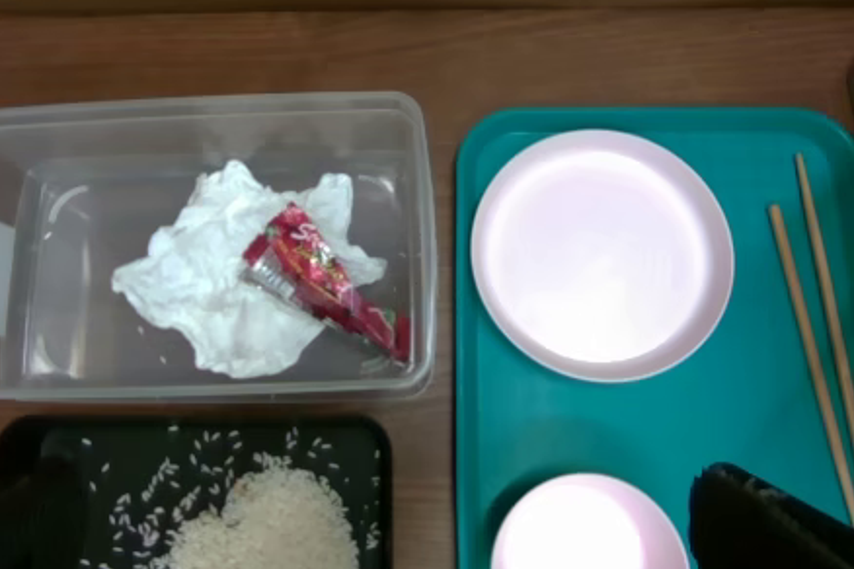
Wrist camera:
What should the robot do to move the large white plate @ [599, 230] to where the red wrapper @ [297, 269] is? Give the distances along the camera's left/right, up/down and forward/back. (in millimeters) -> 220 millimetres left / 29 millimetres down / 49 millimetres back
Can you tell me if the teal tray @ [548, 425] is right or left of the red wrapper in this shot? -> Right
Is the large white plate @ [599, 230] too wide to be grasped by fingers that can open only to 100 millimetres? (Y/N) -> Y
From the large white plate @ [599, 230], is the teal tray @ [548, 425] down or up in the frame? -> Down
